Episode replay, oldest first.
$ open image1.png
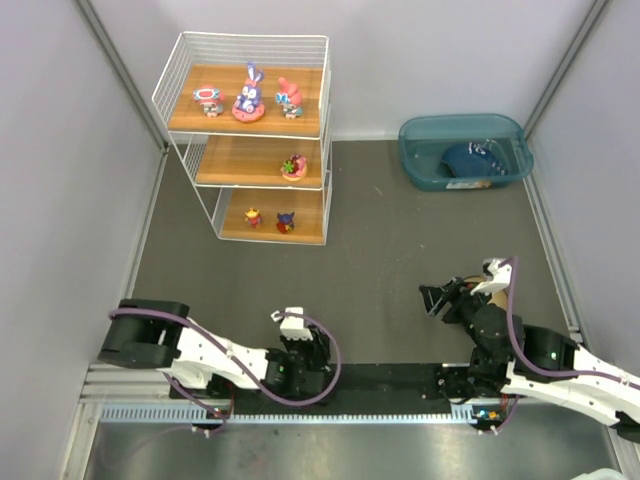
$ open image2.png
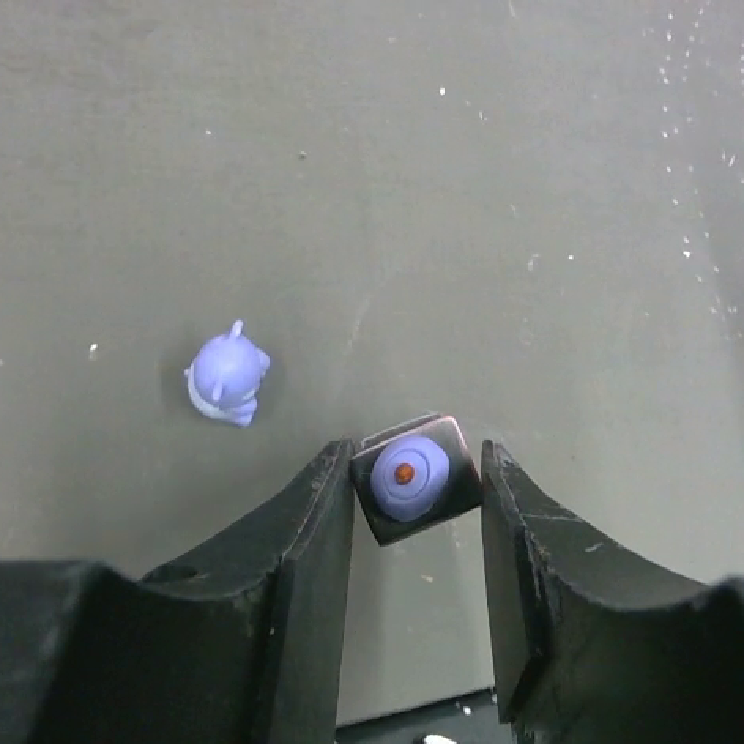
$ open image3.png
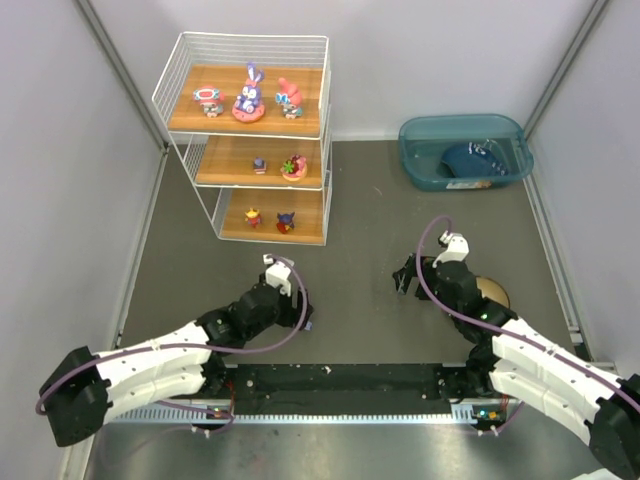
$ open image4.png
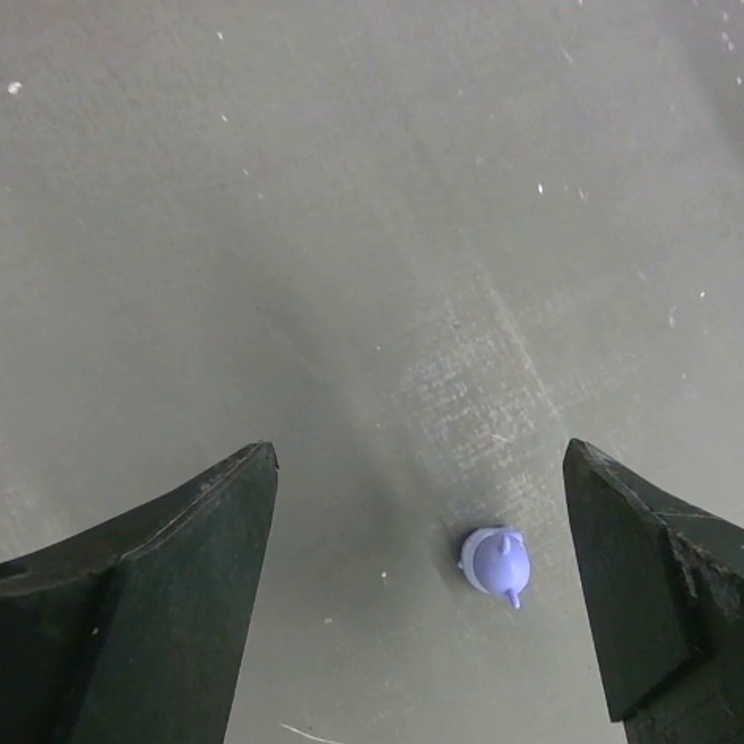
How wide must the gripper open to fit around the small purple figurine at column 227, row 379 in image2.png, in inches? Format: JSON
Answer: {"answer_in": 0.7}
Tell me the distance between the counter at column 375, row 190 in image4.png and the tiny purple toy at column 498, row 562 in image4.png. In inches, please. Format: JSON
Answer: {"answer_in": 4.9}
